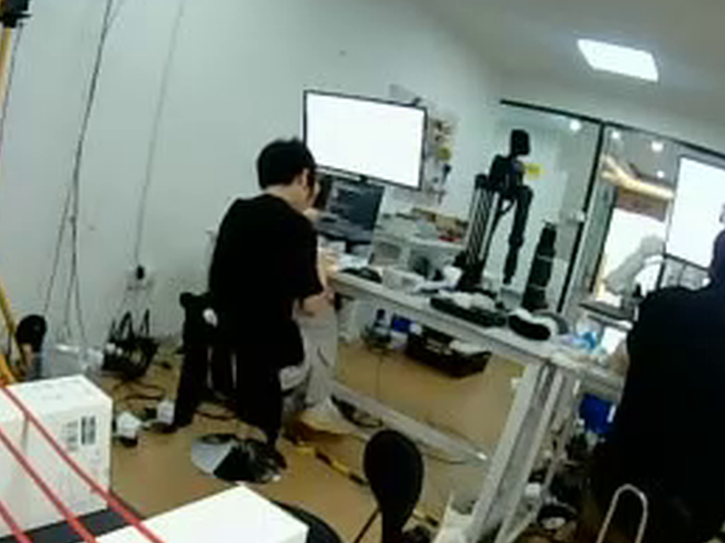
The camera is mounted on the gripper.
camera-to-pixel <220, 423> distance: 2.38 m.
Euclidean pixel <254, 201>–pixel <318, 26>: 2.25 m.
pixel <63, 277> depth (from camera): 2.58 m.
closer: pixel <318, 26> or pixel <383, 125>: Pixel <383, 125>.
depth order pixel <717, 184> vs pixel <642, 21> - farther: Pixel <642, 21>.
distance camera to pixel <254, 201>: 1.87 m.
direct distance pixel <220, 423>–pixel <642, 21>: 3.50 m.
